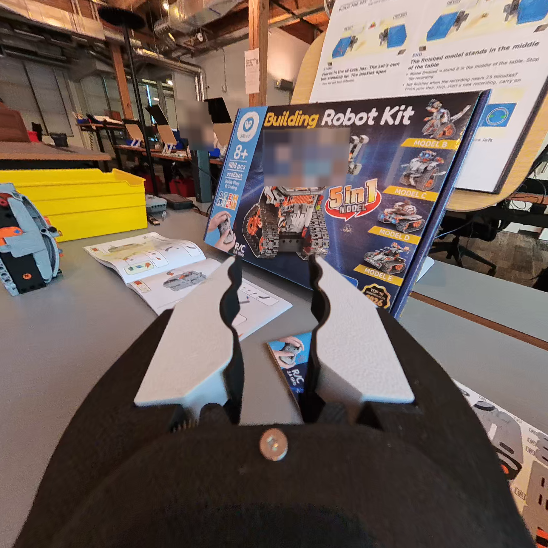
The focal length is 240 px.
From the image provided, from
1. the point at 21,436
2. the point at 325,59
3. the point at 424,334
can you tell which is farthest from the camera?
the point at 325,59

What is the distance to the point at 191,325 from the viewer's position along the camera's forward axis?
0.281 ft

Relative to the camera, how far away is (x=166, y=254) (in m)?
0.38

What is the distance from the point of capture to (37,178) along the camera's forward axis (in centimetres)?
52.8

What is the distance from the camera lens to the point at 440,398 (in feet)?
0.20

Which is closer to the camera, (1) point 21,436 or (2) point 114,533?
(2) point 114,533

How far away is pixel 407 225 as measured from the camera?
0.765 feet

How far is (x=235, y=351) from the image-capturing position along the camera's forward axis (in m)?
0.07

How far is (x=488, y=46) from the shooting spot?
25.9 centimetres

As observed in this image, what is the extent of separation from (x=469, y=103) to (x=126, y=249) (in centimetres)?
48.3

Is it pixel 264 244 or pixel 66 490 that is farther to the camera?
pixel 264 244

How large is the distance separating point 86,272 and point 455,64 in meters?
0.54

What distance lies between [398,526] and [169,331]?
75 mm

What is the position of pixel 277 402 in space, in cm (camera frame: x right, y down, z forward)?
(0.2, 10.0, 18.4)

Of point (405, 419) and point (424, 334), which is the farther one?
point (424, 334)

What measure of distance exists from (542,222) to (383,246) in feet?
4.58

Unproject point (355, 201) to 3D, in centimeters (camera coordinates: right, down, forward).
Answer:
(8.9, -7.9, 26.4)

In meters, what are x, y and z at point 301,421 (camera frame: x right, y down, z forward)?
(0.019, 0.107, 0.172)

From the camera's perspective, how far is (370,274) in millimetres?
251

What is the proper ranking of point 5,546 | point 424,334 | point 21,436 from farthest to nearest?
point 424,334, point 21,436, point 5,546

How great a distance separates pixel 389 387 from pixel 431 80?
0.39 m

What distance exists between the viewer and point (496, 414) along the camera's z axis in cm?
18.0

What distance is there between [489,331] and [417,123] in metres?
0.24
